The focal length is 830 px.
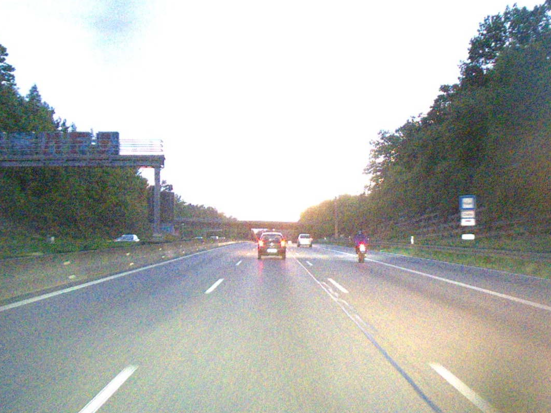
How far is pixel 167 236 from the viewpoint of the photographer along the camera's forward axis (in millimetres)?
54541

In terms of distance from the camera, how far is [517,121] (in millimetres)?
50767

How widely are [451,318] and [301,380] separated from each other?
643 centimetres

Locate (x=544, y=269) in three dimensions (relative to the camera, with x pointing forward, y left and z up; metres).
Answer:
(30.29, -9.84, -2.22)

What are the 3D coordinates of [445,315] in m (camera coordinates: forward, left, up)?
(14.94, -3.07, -1.88)

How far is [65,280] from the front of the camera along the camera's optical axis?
77.5 ft

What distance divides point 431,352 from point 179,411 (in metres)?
4.36

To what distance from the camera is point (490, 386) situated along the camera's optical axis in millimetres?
8119

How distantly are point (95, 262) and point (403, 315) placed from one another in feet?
52.9

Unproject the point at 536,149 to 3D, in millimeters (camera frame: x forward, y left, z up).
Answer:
(47914, -15060, 3160)

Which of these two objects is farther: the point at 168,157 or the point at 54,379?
the point at 168,157

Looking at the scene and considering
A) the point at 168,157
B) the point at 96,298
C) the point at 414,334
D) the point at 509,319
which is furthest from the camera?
the point at 168,157

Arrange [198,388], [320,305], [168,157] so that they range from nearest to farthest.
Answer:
[198,388] < [320,305] < [168,157]

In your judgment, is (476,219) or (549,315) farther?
(476,219)

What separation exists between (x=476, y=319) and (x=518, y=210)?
120 feet

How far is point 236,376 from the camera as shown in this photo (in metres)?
8.68

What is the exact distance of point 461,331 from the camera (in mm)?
12560

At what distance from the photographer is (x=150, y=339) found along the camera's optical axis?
11656 mm

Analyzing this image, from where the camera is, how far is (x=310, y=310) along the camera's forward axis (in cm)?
1588

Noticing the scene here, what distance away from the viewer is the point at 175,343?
36.7ft

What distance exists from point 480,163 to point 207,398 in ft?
186

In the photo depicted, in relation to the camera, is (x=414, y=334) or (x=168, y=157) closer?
(x=414, y=334)

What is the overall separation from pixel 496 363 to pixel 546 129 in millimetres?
41009
